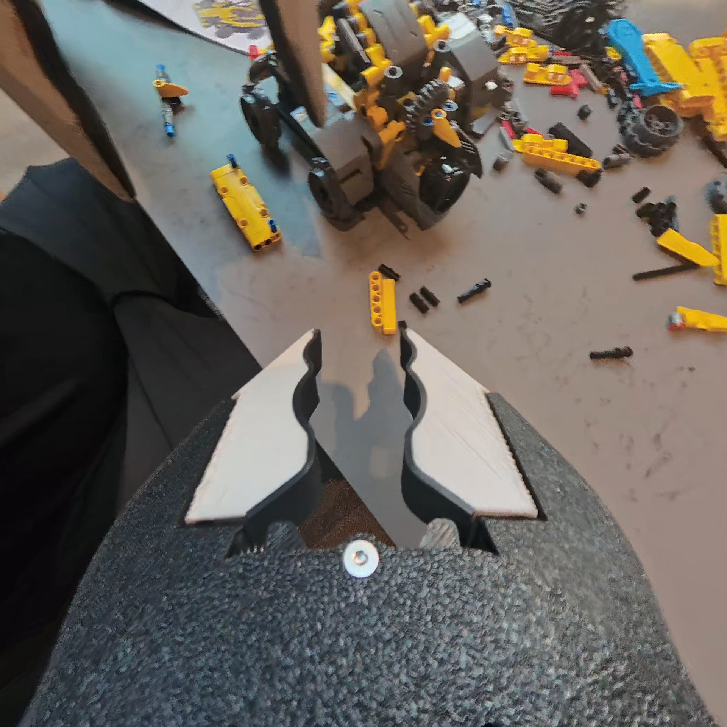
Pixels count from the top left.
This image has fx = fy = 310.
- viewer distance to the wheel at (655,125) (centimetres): 24
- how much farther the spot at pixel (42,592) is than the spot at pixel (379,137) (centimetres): 6
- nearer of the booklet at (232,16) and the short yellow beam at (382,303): short yellow beam
